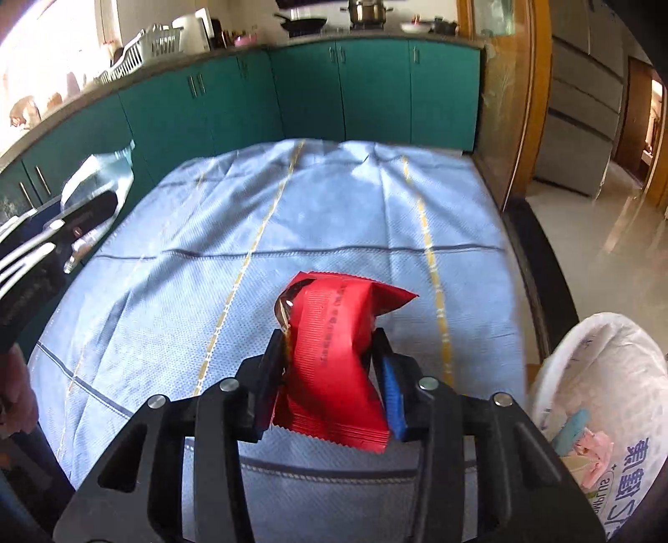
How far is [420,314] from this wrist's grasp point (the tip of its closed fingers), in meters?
0.072

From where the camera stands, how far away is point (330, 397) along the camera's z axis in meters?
0.087

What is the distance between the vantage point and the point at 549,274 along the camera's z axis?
73.3cm

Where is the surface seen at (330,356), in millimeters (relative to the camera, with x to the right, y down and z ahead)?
(0, 32, 93)

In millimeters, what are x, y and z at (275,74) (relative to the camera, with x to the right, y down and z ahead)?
(-357, -1262, 1266)

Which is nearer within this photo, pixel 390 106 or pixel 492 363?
pixel 492 363

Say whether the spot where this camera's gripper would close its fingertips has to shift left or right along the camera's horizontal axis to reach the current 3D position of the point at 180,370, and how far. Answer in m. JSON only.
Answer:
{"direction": "left", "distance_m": 0.110}

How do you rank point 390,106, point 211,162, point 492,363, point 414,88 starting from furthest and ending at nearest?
point 390,106 > point 414,88 > point 211,162 > point 492,363

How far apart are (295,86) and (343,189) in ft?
4.981

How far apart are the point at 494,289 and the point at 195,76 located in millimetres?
1199

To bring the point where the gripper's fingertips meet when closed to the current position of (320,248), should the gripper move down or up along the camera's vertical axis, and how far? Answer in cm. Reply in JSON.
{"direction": "up", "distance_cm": 5.6}

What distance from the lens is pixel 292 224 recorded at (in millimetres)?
250

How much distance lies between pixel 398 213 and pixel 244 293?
16.0 cm

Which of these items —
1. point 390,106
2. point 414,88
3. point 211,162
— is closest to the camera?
point 211,162

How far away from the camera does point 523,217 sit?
959 mm

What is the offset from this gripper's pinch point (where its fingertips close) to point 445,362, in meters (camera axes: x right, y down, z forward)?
(0.070, 0.020, 0.013)

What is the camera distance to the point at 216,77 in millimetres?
837

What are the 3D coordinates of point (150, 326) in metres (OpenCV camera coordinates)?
(-0.159, 0.049, 0.182)

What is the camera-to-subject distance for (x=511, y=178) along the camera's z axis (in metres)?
0.881

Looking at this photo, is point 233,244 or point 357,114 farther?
point 357,114

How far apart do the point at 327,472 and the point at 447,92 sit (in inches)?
67.53

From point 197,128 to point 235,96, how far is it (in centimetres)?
34.3

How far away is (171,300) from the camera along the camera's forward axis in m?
0.200

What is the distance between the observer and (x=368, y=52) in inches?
42.19

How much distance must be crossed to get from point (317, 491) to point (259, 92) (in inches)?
64.60

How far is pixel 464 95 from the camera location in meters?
1.120

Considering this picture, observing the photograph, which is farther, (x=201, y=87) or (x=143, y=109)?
(x=201, y=87)
